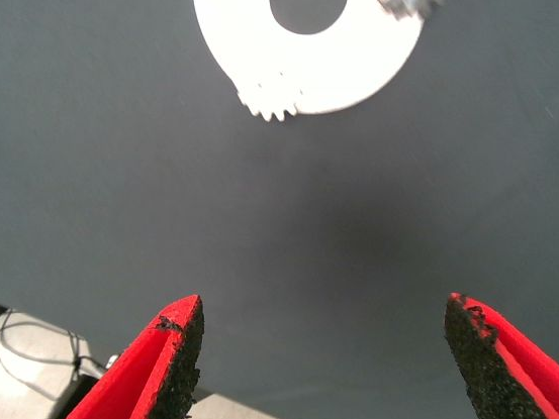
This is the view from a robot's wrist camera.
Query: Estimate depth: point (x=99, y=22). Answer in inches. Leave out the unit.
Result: 9.4
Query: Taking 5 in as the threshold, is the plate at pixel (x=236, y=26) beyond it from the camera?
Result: Yep.
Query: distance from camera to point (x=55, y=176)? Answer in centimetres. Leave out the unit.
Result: 27.3
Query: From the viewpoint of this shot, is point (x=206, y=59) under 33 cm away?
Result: Yep.
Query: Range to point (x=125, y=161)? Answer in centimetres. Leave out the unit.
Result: 26.7
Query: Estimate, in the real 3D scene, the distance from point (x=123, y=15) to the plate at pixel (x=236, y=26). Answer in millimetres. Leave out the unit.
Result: 70
